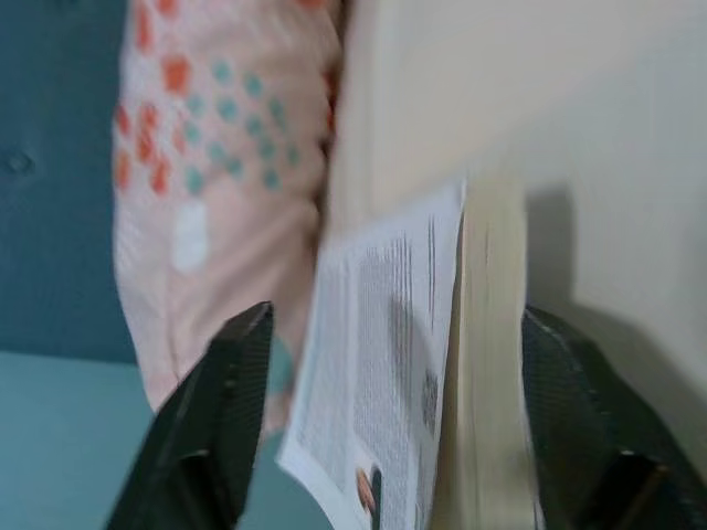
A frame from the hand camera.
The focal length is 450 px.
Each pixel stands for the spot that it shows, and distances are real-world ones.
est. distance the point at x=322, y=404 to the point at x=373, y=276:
10 centimeters
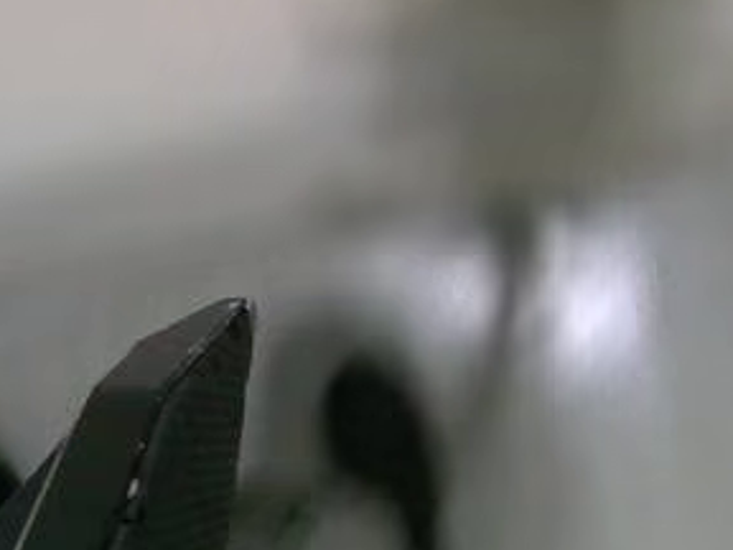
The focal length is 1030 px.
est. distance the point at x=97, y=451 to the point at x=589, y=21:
16 centimeters
